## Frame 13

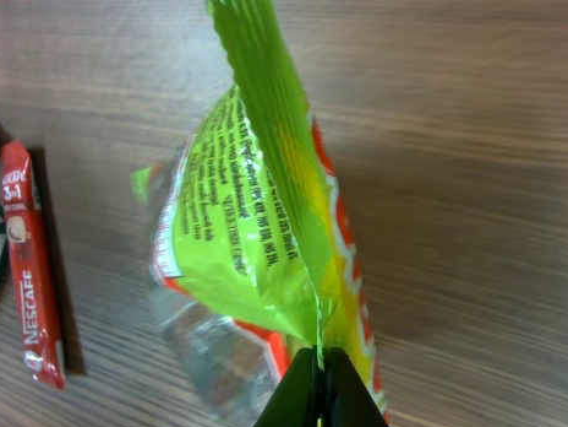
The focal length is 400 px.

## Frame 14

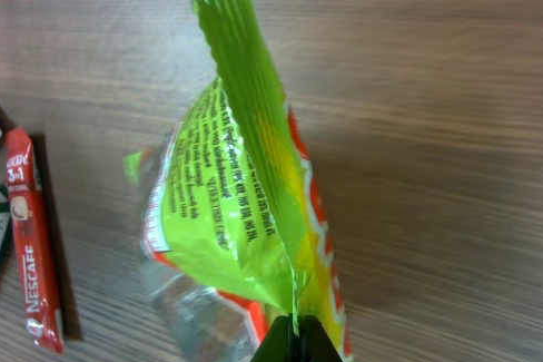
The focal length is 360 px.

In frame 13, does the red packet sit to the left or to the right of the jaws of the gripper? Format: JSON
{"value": "left"}
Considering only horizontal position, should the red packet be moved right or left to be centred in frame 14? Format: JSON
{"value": "right"}
